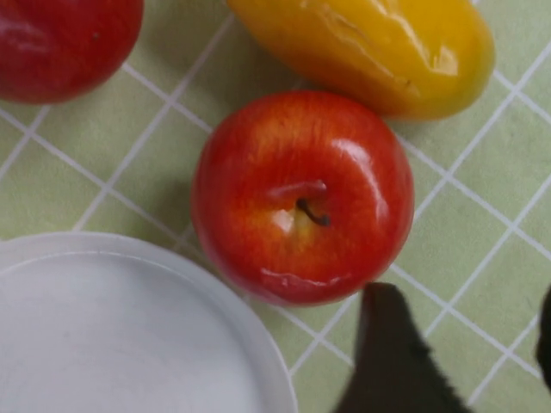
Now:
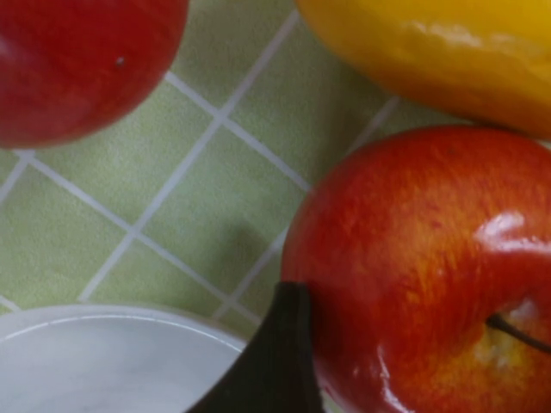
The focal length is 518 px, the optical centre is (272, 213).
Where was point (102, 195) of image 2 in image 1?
[83, 160]
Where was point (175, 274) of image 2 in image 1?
[138, 221]
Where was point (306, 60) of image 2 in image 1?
[230, 60]
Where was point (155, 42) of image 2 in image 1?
[120, 29]
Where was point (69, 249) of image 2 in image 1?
[57, 202]
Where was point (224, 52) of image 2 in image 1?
[172, 55]
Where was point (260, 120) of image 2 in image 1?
[199, 103]
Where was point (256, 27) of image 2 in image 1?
[194, 37]
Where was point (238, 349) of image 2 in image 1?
[186, 276]
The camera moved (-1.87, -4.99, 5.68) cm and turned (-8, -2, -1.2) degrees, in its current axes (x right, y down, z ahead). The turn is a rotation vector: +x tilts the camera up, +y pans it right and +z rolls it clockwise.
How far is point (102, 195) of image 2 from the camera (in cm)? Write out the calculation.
In image 1: (83, 160)
Lens distortion: small
Without the rotation = (83, 160) rotated by (8, 2, 1.2) degrees = (101, 83)
Parallax in y = 83 - 195 = -112 px
Pixels from centre = 83 - 213 = -130 px
Depth = (focal length * move down - pixels from centre * move ahead) / parallax = (518 * (-4.99) - (-130) * 5.68) / (-112) = (-2584.82 - (-738.4)) / (-112) = -1846.42 / (-112) = 16.5 cm
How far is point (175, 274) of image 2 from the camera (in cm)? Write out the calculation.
In image 1: (138, 221)
Lens distortion: small
Without the rotation = (138, 221) rotated by (8, 2, 1.2) degrees = (157, 146)
Parallax in y = 146 - 274 = -128 px
Pixels from centre = 146 - 213 = -67 px
Depth = (focal length * move down - pixels from centre * move ahead) / parallax = (518 * (-4.99) - (-67) * 5.68) / (-128) = (-2584.82 - (-380.56)) / (-128) = -2204.26 / (-128) = 17.2 cm
